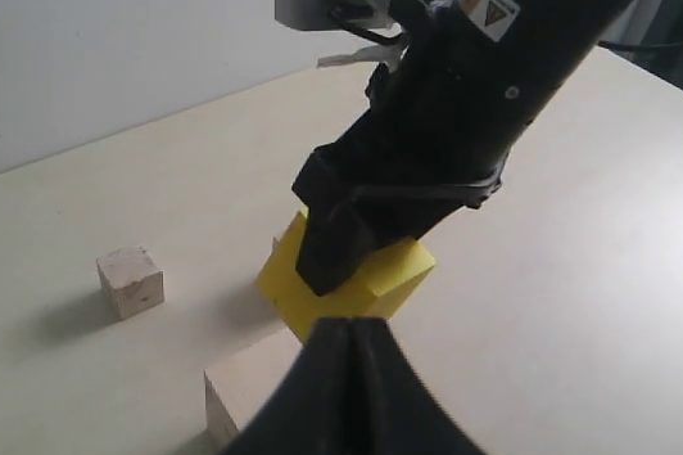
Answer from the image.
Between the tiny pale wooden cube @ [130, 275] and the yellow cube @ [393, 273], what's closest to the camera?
yellow cube

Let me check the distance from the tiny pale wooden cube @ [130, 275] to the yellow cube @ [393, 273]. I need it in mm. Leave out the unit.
268

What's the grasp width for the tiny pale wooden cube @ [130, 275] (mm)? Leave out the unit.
45

